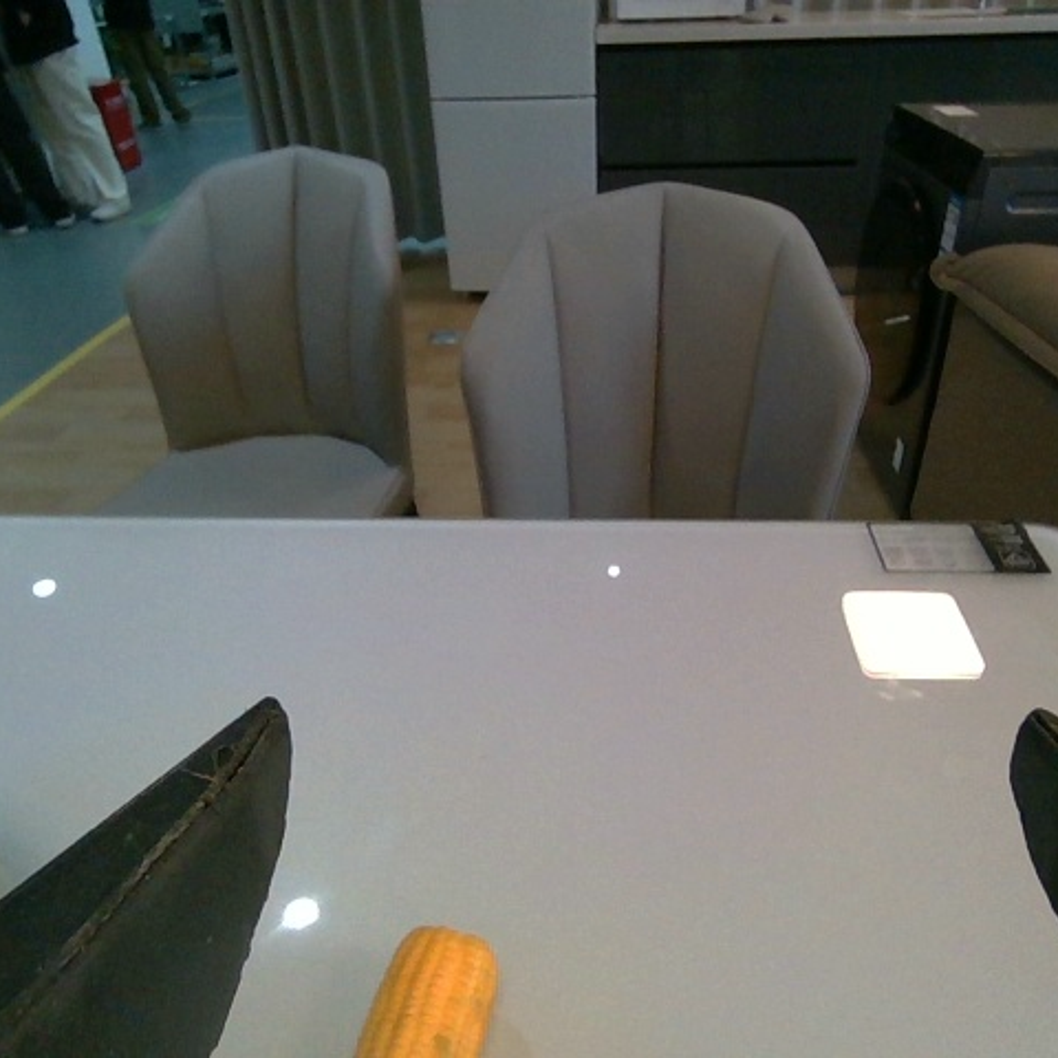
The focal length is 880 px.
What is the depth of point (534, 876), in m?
0.491
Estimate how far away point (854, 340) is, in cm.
94.6
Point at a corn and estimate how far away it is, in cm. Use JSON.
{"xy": [433, 1001], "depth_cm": 36.4}
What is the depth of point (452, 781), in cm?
55.5
